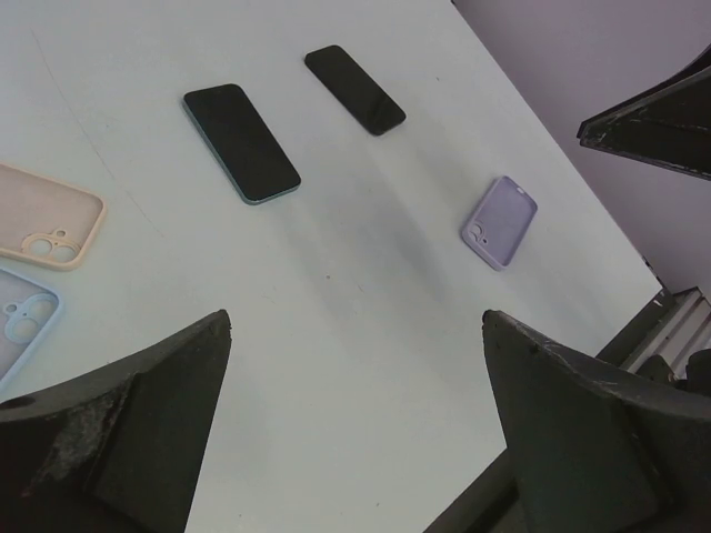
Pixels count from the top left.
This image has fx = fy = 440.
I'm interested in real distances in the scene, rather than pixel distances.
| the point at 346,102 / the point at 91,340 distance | 40.3 cm |
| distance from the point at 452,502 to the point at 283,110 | 46.4 cm |
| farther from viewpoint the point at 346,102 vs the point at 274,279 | the point at 346,102 |
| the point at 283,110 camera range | 52.3 cm |
